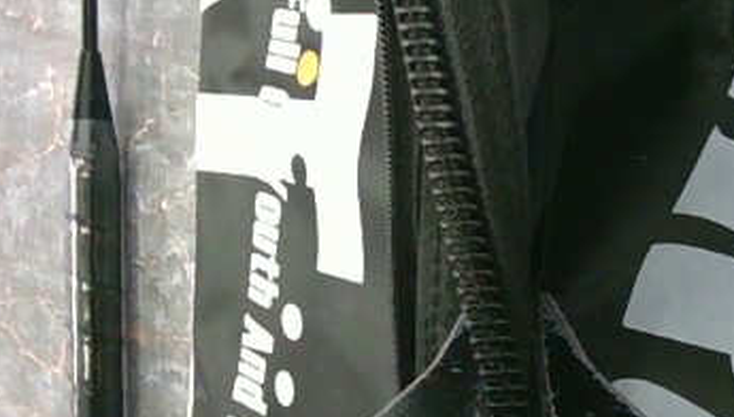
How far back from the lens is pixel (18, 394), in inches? 22.2
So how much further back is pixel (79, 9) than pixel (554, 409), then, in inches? 15.3
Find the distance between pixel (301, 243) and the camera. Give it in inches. 12.4
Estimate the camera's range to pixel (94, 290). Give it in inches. 17.1
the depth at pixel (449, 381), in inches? 4.0
